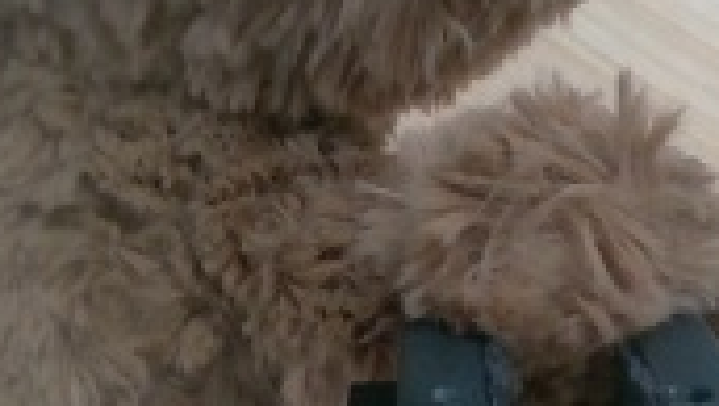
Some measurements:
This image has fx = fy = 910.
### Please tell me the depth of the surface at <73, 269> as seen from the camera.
0.119 m

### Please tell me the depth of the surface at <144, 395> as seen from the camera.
0.118 m

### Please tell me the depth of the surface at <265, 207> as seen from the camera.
0.117 m

